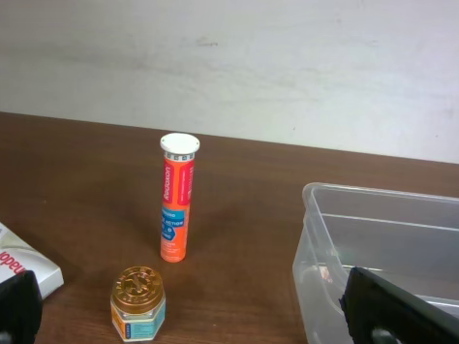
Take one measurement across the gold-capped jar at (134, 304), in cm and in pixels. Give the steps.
Physical size ~ 4.1 cm
Edge pixels: (111, 304), (165, 304)
Size in the image = 165 - 111 = 54 px
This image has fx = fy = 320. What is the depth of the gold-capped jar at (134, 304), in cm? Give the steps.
Distance from the camera = focal length * physical size / size in the image = 320 * 4.1 / 54 = 24.3 cm
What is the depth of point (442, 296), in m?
0.32
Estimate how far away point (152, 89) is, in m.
0.60
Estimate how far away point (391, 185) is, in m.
0.52
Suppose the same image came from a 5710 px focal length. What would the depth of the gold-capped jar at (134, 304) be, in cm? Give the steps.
Distance from the camera = focal length * physical size / size in the image = 5710 * 4.1 / 54 = 433.5 cm
